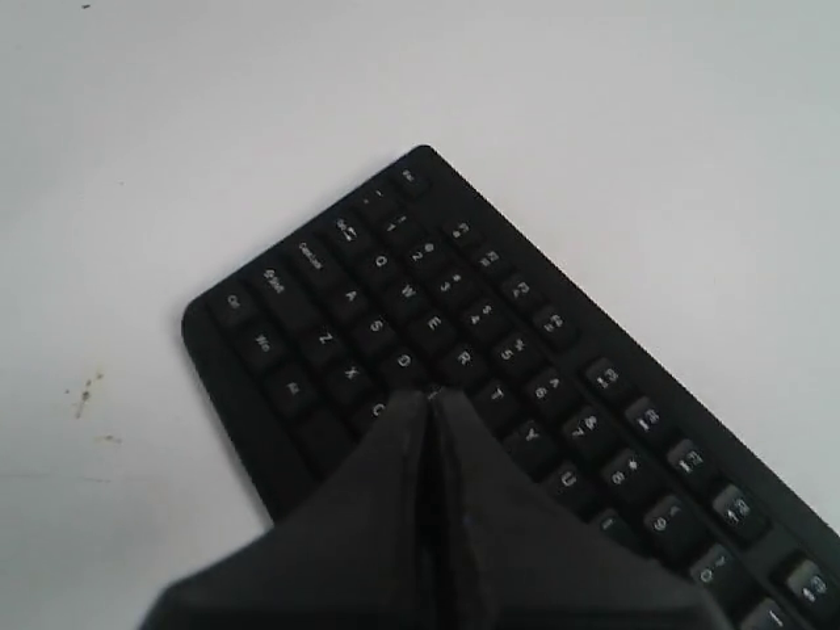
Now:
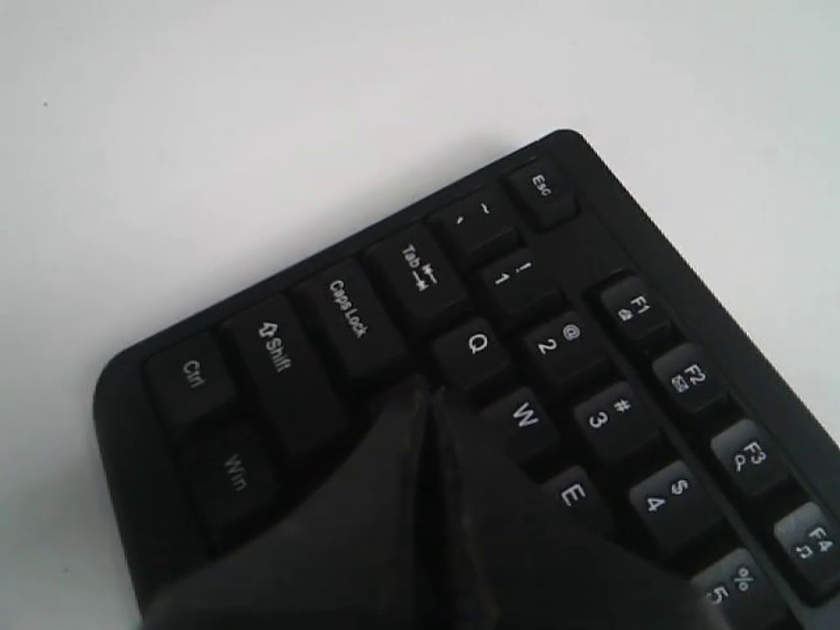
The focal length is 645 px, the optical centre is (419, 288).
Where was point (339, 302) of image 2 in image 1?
[305, 253]
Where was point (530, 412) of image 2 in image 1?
[411, 289]
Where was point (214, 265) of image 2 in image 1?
[235, 255]
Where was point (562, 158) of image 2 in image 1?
[421, 160]
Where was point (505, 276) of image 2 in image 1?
[393, 225]
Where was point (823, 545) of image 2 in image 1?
[559, 322]
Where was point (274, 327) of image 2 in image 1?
[272, 271]
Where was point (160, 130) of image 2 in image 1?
[192, 186]
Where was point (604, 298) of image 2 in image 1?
[445, 227]
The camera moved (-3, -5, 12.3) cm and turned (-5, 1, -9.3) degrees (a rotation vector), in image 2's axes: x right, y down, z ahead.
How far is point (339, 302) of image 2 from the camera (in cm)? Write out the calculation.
Same point in image 1: (305, 253)
Lens distortion: small
Corrected for the turn = (305, 253) rotated by (5, -1, 9.3) degrees = (304, 177)
Disparity in y = 177 − 302 = -125 px
Pixels from centre = 177 − 288 = -111 px
Depth = (focal length × move down − pixels from centre × move ahead) ÷ disparity = (645 × (-5) − (-111) × 12.3) ÷ (-125) = (-3225 − (-1365.3)) ÷ (-125) = -1859.7 ÷ (-125) = 14.9 cm
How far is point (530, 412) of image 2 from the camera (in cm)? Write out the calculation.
Same point in image 1: (411, 289)
Lens distortion: small
Corrected for the turn = (411, 289) rotated by (5, -1, 9.3) degrees = (404, 231)
Disparity in y = 231 − 412 = -181 px
Pixels from centre = 231 − 288 = -57 px
Depth = (focal length × move down − pixels from centre × move ahead) ÷ disparity = (645 × (-5) − (-57) × 12.3) ÷ (-181) = (-3225 − (-701.1)) ÷ (-181) = -2523.9 ÷ (-181) = 13.9 cm
